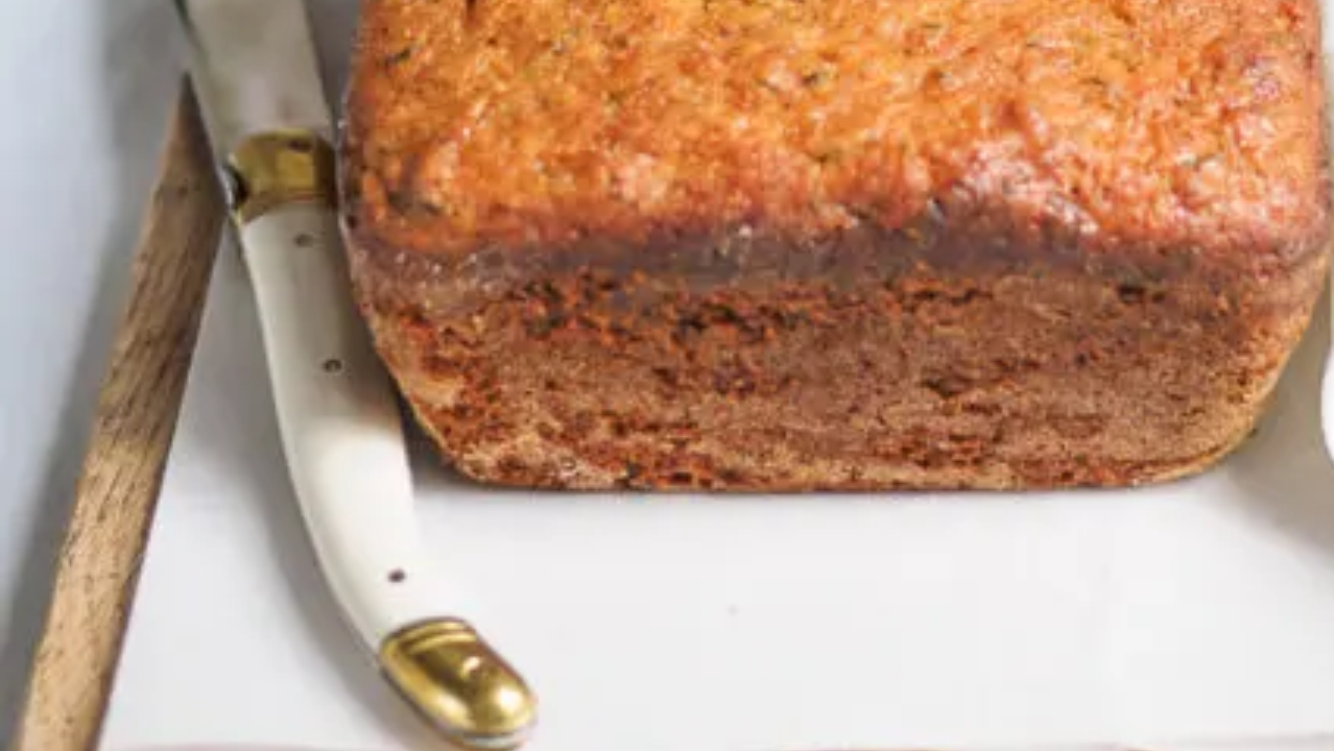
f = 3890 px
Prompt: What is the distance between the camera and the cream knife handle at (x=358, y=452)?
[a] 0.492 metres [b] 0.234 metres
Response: a

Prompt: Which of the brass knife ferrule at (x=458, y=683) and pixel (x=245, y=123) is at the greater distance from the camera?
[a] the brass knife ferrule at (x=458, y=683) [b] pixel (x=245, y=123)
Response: b

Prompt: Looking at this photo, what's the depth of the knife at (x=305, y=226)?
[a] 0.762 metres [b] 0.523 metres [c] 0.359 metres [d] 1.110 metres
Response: b

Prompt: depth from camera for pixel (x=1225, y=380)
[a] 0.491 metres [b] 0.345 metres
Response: a

